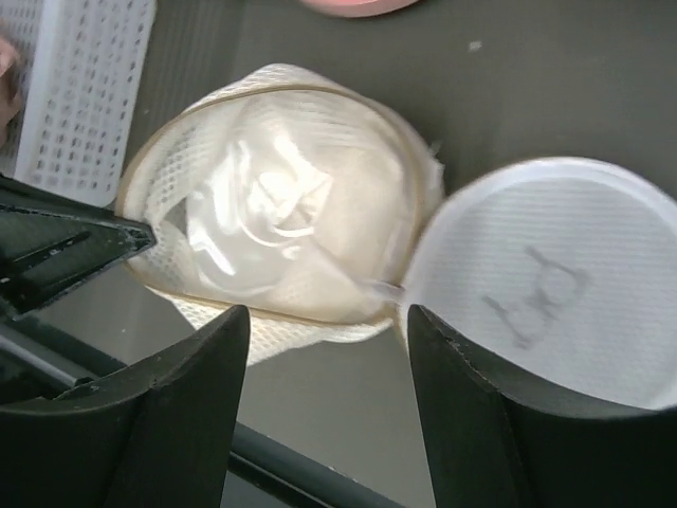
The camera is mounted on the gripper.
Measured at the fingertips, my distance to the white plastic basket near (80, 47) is 27.9 centimetres.
